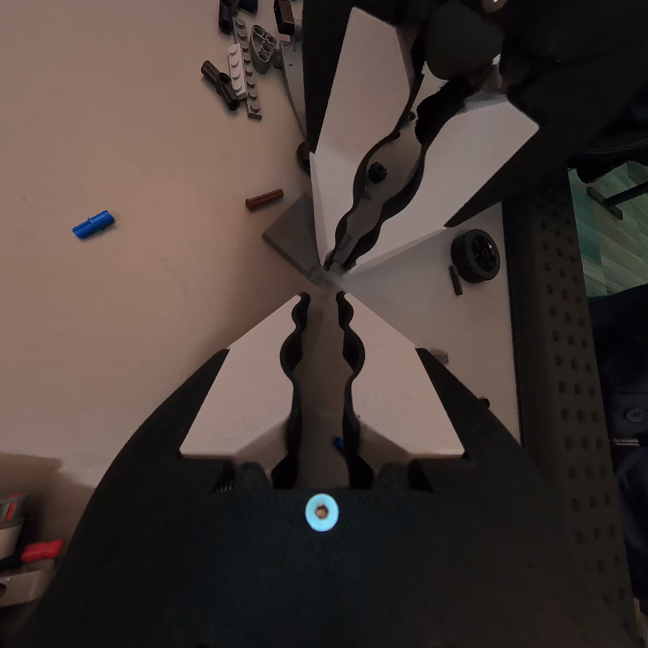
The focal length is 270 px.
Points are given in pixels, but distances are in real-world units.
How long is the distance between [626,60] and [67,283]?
0.19 metres

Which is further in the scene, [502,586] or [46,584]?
[46,584]

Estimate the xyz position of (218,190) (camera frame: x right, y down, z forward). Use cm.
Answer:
(-5.6, -7.2, 14.6)

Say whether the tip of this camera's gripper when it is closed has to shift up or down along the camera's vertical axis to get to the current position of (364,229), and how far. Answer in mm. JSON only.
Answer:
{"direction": "up", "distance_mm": 49}

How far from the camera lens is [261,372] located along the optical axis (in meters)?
0.09

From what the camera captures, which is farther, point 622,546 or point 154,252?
point 622,546

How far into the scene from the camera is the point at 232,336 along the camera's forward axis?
13.6cm

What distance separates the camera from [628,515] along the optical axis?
0.26 m

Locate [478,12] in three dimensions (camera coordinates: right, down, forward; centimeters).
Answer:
(3.8, -7.7, 6.7)

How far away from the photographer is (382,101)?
8.7cm

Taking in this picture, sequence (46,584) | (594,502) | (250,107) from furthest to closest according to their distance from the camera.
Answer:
1. (594,502)
2. (250,107)
3. (46,584)

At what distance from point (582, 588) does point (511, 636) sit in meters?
0.02

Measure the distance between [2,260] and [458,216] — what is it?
0.582ft

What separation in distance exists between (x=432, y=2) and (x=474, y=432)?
4.32 inches

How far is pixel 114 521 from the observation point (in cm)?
5.1

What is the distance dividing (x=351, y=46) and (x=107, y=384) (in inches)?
5.80

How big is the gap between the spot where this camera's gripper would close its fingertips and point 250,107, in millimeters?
119

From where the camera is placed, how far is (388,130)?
0.09 m

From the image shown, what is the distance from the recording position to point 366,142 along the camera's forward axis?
0.319 feet

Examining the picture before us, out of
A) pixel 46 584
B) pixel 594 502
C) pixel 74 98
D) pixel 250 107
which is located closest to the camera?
pixel 46 584

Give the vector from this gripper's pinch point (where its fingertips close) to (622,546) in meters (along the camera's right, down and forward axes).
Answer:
(0.242, 0.196, 0.068)

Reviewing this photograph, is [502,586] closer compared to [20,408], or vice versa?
[502,586]

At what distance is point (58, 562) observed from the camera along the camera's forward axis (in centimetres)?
9.7

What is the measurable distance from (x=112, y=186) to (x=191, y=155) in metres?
0.04

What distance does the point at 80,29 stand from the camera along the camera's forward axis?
0.13 metres

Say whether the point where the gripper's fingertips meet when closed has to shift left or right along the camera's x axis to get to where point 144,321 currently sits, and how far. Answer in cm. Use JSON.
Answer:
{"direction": "left", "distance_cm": 8.0}

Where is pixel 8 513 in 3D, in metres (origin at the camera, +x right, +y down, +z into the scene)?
(-0.097, 0.059, 0.084)
